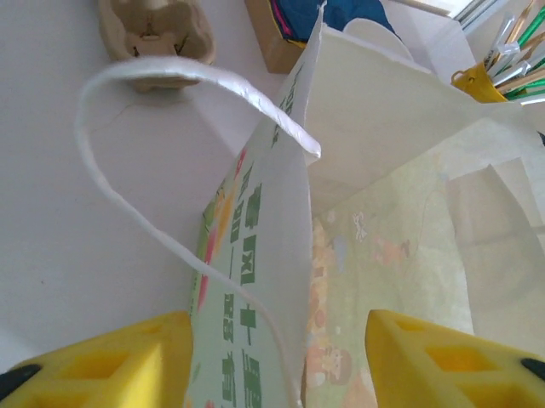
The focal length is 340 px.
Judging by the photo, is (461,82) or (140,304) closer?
(140,304)

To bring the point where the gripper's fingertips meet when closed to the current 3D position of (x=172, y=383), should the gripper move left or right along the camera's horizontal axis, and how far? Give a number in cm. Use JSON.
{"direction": "left", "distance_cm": 2.5}

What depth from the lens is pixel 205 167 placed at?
37.6 centimetres

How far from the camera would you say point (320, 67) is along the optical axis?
152 millimetres

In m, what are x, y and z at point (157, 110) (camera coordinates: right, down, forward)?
(-0.130, -0.105, 0.375)

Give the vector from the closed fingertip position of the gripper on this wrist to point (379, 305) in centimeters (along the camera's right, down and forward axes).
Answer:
(8.1, 4.4, 16.4)

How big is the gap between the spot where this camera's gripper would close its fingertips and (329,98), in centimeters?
12.2

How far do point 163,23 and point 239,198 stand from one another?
0.960 feet

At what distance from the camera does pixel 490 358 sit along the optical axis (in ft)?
0.21

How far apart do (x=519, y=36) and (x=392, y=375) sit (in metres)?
0.59

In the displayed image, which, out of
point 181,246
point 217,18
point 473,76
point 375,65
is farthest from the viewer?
point 473,76

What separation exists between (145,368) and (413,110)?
17.5cm

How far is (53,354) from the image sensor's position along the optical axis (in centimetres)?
6.9

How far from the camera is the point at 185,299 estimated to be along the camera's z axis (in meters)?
0.32

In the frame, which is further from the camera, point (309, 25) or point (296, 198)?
point (309, 25)

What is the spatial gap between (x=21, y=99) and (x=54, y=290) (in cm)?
18.9

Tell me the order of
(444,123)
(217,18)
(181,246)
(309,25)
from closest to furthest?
(444,123) → (181,246) → (309,25) → (217,18)

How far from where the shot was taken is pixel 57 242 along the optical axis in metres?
0.29

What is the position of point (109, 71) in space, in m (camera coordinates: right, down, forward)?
(-0.178, -0.144, 0.361)

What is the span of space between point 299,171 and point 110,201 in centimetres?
27.4

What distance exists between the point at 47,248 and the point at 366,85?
0.29 metres

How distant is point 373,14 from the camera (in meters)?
0.49

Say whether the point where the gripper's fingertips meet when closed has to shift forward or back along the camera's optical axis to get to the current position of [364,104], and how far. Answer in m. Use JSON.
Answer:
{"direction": "forward", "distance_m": 0.083}

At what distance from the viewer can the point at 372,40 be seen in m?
0.32

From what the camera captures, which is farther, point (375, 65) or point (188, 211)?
point (188, 211)

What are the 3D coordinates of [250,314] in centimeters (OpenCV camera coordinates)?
(-0.8, 4.0, 12.1)

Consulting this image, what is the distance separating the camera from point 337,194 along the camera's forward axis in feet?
0.94
